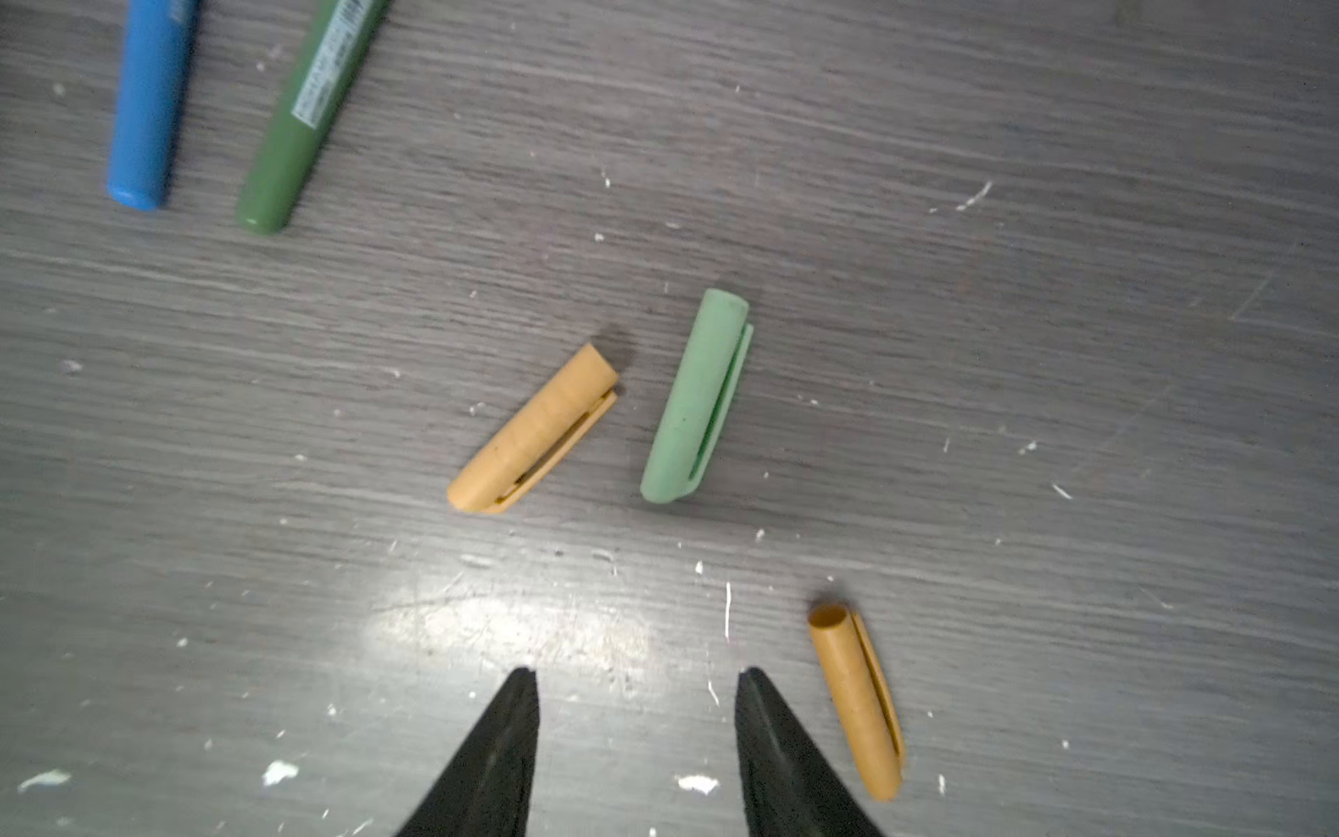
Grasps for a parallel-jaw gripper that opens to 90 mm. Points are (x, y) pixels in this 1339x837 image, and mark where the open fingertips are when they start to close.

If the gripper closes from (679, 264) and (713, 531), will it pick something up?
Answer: No

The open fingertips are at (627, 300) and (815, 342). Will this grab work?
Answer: Yes

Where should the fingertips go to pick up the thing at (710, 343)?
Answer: [[647, 530], [740, 259]]

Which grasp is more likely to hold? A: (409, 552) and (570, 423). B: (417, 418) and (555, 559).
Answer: B

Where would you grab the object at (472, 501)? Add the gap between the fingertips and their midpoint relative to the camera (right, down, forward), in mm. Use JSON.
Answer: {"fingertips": [[456, 538], [628, 331]], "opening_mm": 78, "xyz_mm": [-29, 4, 139]}

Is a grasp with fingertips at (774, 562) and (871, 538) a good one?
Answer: No

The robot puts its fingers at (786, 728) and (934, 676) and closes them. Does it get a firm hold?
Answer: Yes

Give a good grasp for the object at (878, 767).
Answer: [[798, 714], [914, 667]]

